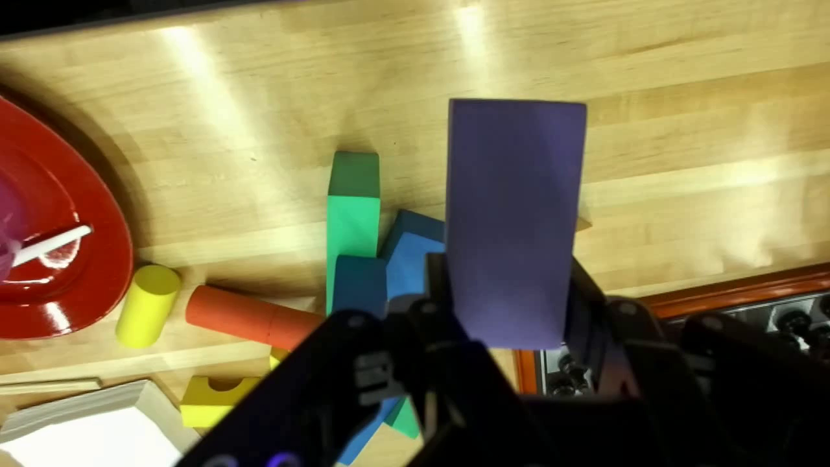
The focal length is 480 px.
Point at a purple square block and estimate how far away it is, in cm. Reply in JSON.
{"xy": [515, 195], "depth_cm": 13.6}
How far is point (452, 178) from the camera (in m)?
0.136
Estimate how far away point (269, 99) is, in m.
0.360
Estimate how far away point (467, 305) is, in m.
0.145
